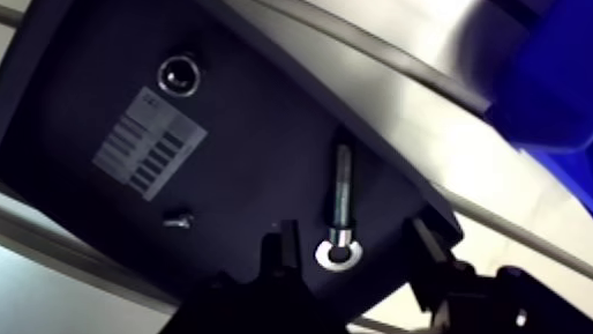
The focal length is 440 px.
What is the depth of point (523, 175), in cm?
21.1
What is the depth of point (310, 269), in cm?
23.8
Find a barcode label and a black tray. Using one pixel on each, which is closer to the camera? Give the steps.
Barcode label: at (154, 138), depth ≈ 19.7 cm
Black tray: at (113, 19), depth ≈ 16.9 cm
Comparison: 16.9 < 19.7
Closer to the camera: black tray
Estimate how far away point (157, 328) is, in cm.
25.9
